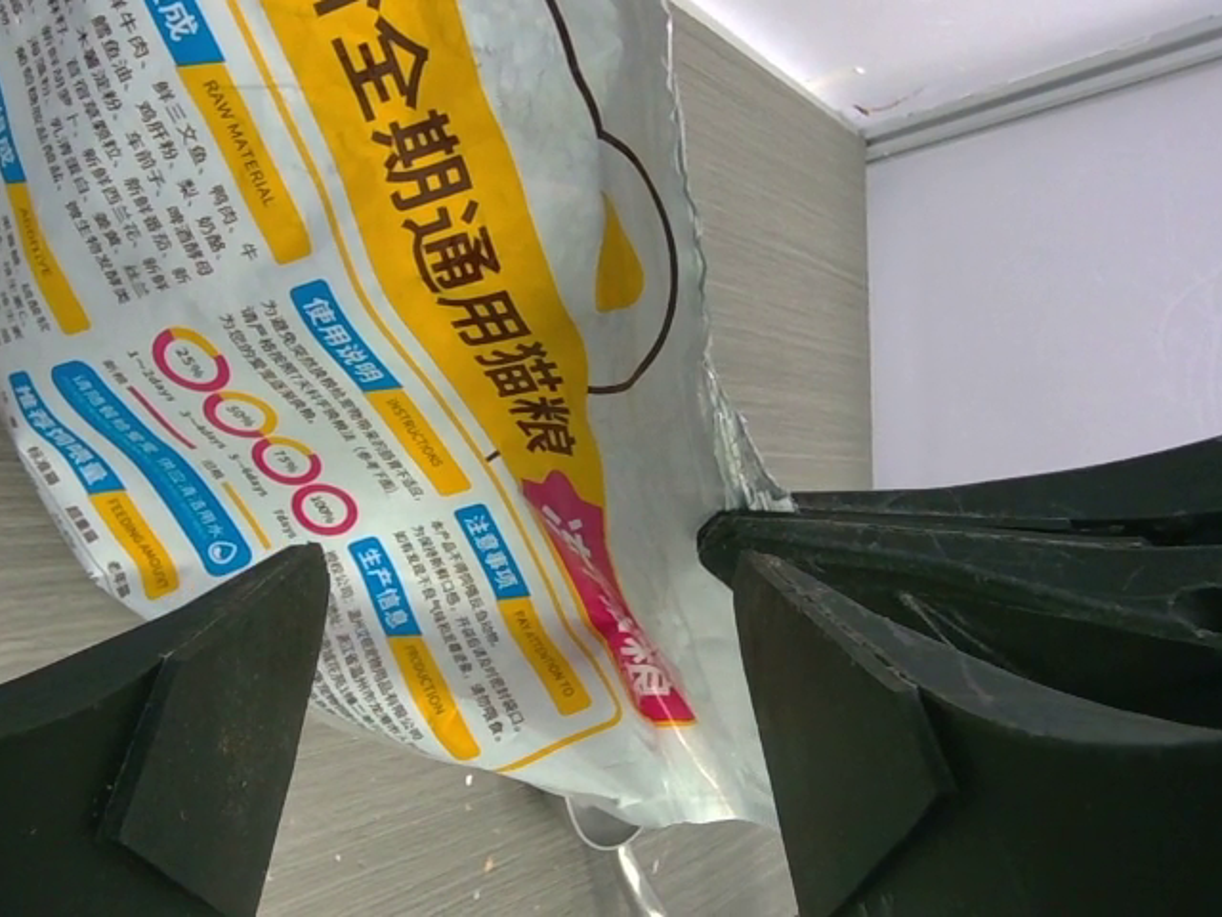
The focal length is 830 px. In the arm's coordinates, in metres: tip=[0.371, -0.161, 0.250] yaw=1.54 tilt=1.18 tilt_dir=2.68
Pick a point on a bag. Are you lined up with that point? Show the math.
Bag: at (302, 220)
Where the gripper would land, going straight down: (92, 562)
Offset right in the picture ~ -0.025 m (measured in the arm's xy plane; from this camera angle, the point appears right of the landing spot)
Offset up in the picture ~ 0.069 m
Picture right, in the arm's axes = (cos(yaw), sin(yaw)) = (cos(1.54), sin(1.54)) = (0.031, 1.000)
Picture up, in the arm's axes = (-sin(yaw), cos(yaw)) = (-1.000, 0.031)
Move = offset right * picture right + offset up * picture up = -0.025 * (0.031, 1.000) + 0.069 * (-1.000, 0.031) = (-0.070, -0.023) m
Target = tip + move = (0.371, -0.161) + (-0.070, -0.023) = (0.301, -0.184) m
Distance to move = sqrt((-0.070)**2 + (-0.023)**2) = 0.074 m
Lined up (within 0.02 m)? 0.074 >= 0.02, so no
